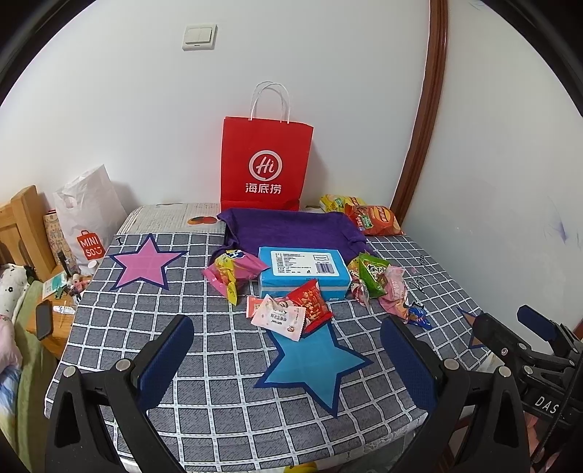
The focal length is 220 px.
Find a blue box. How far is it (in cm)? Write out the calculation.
Location: (294, 266)
Opposite edges: (262, 272), (349, 275)
Apparent size = √((349 - 262)² + (275 - 272)²) = 87 px
Physical size ≈ 15.3 cm
Distance from the camera = focal length × physical size / apparent size = 220 × 15.3 / 87 = 38.7 cm
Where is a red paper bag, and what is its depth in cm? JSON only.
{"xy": [264, 155], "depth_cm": 52.6}
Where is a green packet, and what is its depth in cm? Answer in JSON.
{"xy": [371, 266], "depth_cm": 38.6}
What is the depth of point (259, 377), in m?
0.261
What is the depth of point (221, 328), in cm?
32.0
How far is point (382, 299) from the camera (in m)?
0.393
